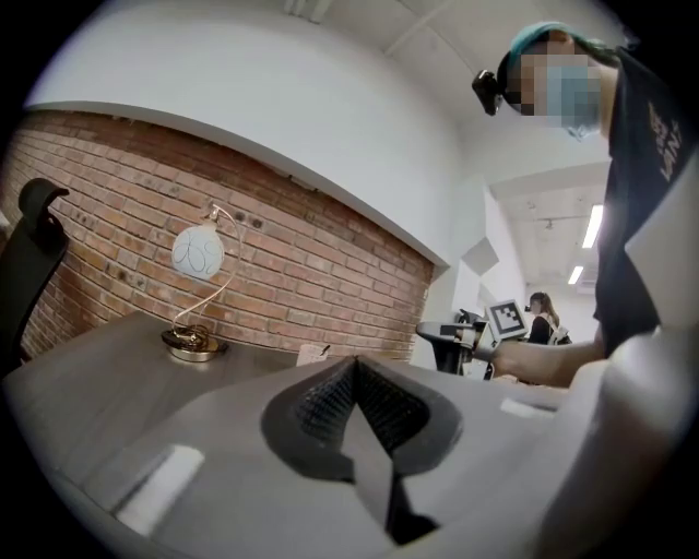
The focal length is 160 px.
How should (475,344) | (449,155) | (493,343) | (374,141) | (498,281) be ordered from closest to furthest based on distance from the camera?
(493,343) < (475,344) < (374,141) < (449,155) < (498,281)

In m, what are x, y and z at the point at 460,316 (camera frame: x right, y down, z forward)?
(0.718, 0.253, 0.958)

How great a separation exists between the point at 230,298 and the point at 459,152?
2.00 m

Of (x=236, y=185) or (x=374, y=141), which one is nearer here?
(x=236, y=185)

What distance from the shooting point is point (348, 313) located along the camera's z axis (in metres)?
0.77

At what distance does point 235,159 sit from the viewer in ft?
1.58

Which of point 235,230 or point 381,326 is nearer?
point 235,230

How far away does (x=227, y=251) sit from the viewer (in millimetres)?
505

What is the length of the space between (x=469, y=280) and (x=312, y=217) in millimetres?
1084

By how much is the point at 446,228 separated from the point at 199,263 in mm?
1196

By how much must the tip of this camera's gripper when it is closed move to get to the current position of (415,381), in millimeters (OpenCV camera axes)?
(23, -3, -41)

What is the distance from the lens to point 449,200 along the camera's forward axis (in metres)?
0.99

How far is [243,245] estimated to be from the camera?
0.53 m

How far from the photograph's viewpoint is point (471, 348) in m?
0.23

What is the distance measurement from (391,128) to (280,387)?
111.9 centimetres

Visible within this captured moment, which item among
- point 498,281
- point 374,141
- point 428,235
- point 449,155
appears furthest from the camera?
point 498,281

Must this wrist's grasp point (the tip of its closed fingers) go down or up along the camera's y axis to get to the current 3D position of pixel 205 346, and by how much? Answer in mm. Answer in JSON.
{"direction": "down", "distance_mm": 144}

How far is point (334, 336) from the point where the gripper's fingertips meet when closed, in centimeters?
66.4

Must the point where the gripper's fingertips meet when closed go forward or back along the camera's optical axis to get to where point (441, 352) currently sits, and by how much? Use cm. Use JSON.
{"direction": "forward", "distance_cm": 16.8}

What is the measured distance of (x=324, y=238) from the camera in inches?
27.39

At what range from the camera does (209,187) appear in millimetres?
448

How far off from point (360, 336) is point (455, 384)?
78.2cm

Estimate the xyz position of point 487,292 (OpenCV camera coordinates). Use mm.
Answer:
(1379, 144, 1388)

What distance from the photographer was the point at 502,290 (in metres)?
1.74

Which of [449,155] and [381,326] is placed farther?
[449,155]

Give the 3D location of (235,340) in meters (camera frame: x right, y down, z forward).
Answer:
(-0.434, 0.233, 0.520)

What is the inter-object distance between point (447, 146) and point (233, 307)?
1.78 meters
